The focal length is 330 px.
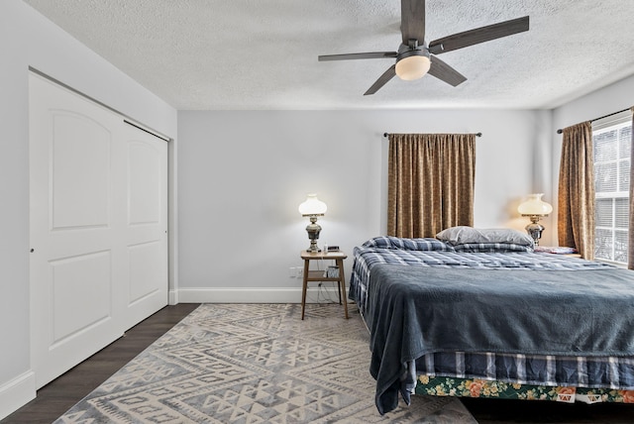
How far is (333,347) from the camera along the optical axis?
2.78m

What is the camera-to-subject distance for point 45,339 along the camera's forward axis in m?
2.17

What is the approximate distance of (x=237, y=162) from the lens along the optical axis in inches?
163

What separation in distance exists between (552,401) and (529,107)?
3293 millimetres

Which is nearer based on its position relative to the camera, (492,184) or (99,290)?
(99,290)

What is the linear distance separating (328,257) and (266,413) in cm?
179

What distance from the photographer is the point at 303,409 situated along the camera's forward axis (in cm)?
190

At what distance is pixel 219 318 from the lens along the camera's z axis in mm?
3523

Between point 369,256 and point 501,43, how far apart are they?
1.97 m

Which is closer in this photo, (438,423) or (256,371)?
(438,423)

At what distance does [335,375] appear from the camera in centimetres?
230

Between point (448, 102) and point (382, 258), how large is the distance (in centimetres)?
211

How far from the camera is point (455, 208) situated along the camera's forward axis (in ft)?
13.1

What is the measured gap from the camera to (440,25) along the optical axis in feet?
7.31

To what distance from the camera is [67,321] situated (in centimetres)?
238

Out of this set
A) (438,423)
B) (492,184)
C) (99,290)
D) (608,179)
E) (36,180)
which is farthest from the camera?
(492,184)

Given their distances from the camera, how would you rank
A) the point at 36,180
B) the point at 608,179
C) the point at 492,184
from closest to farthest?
the point at 36,180 < the point at 608,179 < the point at 492,184

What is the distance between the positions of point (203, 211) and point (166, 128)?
1053mm

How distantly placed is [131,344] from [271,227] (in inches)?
74.6

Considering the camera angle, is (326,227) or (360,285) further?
(326,227)

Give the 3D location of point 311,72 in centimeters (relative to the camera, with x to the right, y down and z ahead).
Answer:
(-5, -125, 300)

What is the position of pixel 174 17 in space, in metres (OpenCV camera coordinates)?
(-0.91, -1.24, 2.14)

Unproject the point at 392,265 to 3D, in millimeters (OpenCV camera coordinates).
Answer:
(560, 399, 2471)
